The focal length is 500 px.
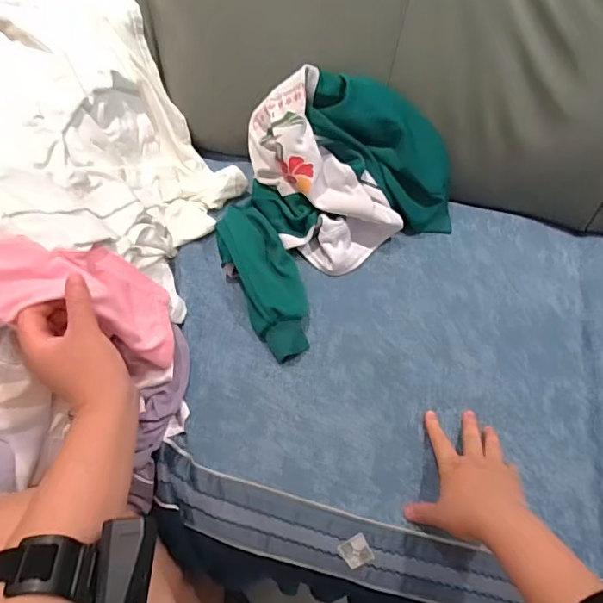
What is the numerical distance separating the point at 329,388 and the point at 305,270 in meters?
0.17

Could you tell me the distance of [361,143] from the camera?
0.68m

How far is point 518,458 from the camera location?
2.011 ft

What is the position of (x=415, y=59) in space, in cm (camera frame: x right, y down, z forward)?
(15.5, -33.0, 67.8)

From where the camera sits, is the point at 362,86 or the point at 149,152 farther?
the point at 149,152

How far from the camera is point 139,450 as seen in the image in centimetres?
55.2

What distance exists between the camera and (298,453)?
59.5cm

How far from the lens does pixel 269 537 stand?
569mm

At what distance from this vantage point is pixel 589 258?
772 millimetres

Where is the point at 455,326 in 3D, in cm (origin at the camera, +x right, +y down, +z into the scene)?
(21.2, 3.4, 68.6)

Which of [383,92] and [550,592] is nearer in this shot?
[550,592]

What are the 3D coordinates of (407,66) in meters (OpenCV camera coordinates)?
(0.146, -0.322, 0.684)

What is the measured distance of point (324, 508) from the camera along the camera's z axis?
0.57 m

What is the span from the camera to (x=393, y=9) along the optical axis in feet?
2.13

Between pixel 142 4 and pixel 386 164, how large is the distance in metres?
0.43

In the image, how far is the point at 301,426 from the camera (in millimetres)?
606

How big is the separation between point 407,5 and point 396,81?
0.299 ft

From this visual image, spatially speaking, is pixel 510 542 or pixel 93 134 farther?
pixel 93 134

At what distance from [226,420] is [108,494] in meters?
0.23

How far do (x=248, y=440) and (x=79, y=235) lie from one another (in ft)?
1.00

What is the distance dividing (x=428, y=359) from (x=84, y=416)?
0.43 metres

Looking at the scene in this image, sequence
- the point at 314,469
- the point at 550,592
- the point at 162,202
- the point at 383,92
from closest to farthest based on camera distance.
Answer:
the point at 550,592 → the point at 314,469 → the point at 383,92 → the point at 162,202

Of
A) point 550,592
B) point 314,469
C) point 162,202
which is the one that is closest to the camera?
point 550,592
